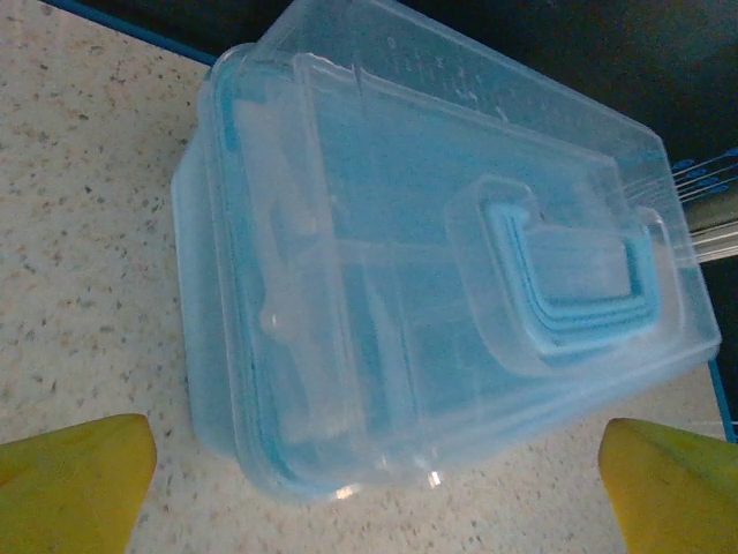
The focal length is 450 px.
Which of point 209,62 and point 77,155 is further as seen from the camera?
point 209,62

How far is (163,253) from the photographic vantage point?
0.650 feet

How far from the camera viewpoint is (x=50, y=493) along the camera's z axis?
0.066 meters

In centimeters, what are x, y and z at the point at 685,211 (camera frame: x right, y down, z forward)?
(40.8, -8.3, 57.3)

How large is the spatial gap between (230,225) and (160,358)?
83 mm

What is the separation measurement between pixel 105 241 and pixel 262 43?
0.106m

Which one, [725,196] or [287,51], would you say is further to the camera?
[725,196]

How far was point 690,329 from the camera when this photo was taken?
0.223 m

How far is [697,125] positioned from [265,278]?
1.349ft

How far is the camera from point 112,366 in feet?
0.576

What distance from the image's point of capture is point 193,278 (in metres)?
0.180

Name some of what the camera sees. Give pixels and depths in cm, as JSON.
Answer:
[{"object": "fold-down carry handle", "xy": [565, 278], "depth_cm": 16.2}]

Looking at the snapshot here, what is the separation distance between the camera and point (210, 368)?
0.534 ft

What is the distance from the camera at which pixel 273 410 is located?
0.423 ft

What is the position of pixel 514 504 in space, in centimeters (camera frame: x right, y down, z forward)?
(9.8, 15.3, 29.9)

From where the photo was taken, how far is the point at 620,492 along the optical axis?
3.39 inches

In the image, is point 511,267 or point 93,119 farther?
point 93,119

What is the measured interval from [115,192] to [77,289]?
0.148ft
